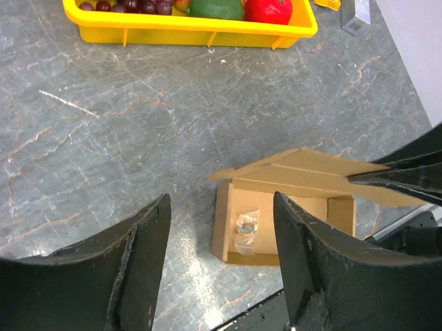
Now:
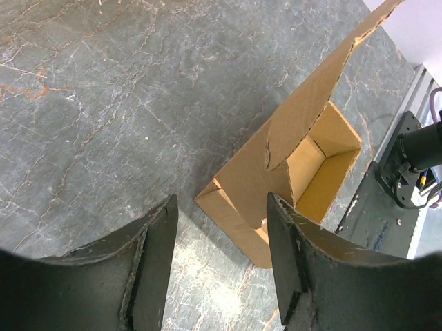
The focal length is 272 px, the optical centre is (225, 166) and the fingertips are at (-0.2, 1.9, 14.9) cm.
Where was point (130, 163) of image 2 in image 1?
[187, 160]
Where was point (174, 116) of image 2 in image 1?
[225, 143]
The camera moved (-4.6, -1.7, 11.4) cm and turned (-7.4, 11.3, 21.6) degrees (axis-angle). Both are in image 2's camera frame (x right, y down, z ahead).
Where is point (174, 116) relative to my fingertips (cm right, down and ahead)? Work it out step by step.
Match in image 1: (225, 143)
Lens distortion: small
With the camera's turn undone = (225, 143) rotated by (7.4, -11.3, -21.6) degrees = (156, 119)
Shift in x = 156 − 174 = -18 px
Pixels from centre = 156 − 225 = -69 px
Depth = (focal length × move right − pixels from centre × move ahead) ÷ shift = (272 × (-4.6) − (-69) × 11.4) ÷ (-18) = (-1251.2 − (-786.6)) ÷ (-18) = -464.6 ÷ (-18) = 25.8 cm
Right of the camera = (x − centre x) × depth ÷ focal length = (174 − 225) × 25.8 ÷ 272 = -4.8 cm
Down from the camera = (y − centre y) × depth ÷ focal length = (116 − 166) × 25.8 ÷ 272 = -4.7 cm
From the fingertips = (right, down, depth) − fingertips = (-4.8, -4.7, 25.8) − (-0.2, 1.9, 14.9) = (-4.6, -6.6, 10.9) cm
If I closed now, would that point be between the fingertips? no
